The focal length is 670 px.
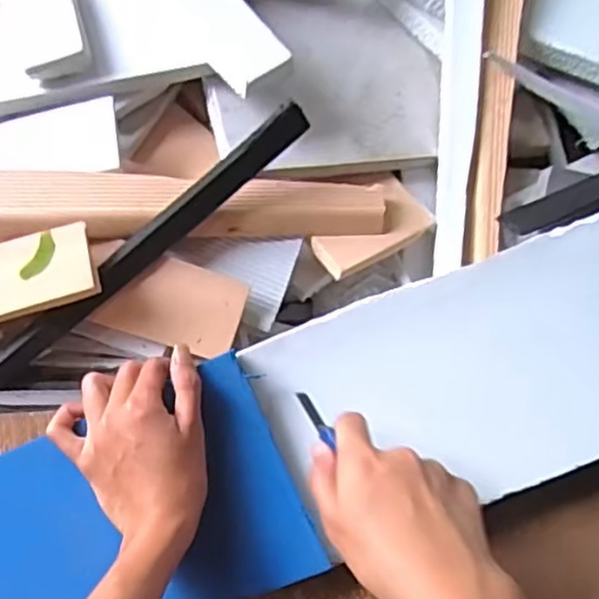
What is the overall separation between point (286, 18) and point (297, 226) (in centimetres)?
16.4

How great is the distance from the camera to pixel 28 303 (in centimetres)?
44.1

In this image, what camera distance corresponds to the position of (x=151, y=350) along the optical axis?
476 millimetres

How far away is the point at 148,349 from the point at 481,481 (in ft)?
0.778

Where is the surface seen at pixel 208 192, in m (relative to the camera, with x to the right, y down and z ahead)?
(-0.064, -0.065, 0.472)

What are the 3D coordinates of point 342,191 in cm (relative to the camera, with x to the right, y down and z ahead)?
(2.3, -6.5, 50.2)

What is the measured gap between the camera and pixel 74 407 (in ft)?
1.362

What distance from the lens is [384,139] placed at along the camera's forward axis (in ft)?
1.753

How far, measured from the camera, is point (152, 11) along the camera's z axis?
1.708 ft

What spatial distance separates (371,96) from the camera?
551 mm

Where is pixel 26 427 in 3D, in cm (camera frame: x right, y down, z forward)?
(-18.9, 8.6, 43.6)

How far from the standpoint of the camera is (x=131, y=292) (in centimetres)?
46.3

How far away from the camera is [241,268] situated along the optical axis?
486 millimetres

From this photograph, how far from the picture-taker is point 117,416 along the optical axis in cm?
38.7

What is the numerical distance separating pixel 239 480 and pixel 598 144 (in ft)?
1.181

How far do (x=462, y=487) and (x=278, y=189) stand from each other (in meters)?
0.239
